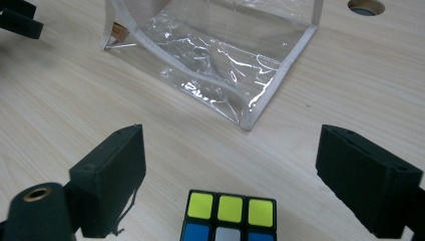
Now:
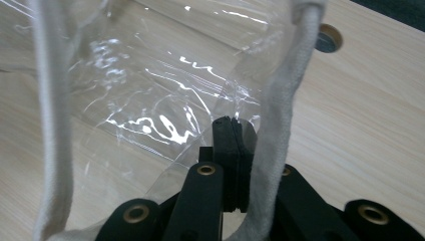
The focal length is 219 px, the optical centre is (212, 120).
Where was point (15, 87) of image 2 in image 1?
[96, 47]
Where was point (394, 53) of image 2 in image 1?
out of view
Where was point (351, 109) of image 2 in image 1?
[404, 54]
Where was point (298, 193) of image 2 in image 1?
on the gripper
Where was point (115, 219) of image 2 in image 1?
on the gripper
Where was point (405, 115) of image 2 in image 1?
out of view
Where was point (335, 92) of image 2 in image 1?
[383, 43]
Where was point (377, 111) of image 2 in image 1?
out of view
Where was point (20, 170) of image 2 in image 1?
[93, 99]
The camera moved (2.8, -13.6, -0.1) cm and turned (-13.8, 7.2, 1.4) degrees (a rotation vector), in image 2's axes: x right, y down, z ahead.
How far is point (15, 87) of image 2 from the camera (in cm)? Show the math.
Same point in image 1: (96, 47)
Lens distortion: small
With the camera's turn undone = (96, 47) rotated by (13.8, -7.2, -1.4) degrees = (37, -24)
Parallax in y = -24 - 87 = -111 px
Pixels from centre = -24 - 120 = -144 px
Depth = (focal length * move down - pixels from centre * move ahead) / parallax = (219 * (-13.6) - (-144) * (-0.1)) / (-111) = (-2978.4 - 14.4) / (-111) = -2992.8 / (-111) = 27.0 cm
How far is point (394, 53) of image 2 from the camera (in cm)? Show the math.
Same point in image 1: out of view, so can't triangulate
Depth by eye: about 29.3 cm
